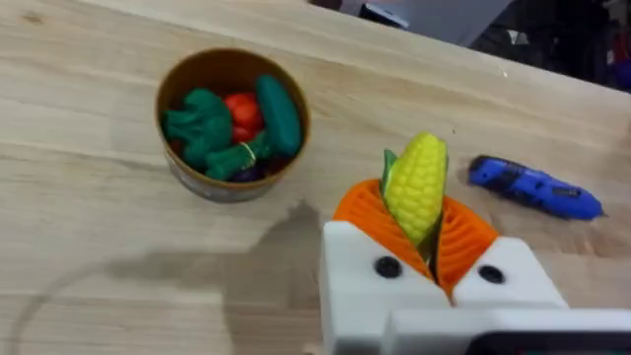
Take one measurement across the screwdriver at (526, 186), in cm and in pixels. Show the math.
Physical span ≈ 20.8 cm
Endpoints: (470, 166), (603, 213)
Apparent span = √((603 - 470)² + (213 - 166)²) = 141 px
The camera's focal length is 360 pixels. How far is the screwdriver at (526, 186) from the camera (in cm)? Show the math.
Depth = focal length × physical span / apparent span = 360 × 20.8 / 141 = 53.1 cm
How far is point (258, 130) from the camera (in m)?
0.37
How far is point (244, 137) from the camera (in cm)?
35.9
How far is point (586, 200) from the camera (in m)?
0.50
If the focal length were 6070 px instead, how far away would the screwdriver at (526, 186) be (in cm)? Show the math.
Depth = focal length × physical span / apparent span = 6070 × 20.8 / 141 = 895.4 cm
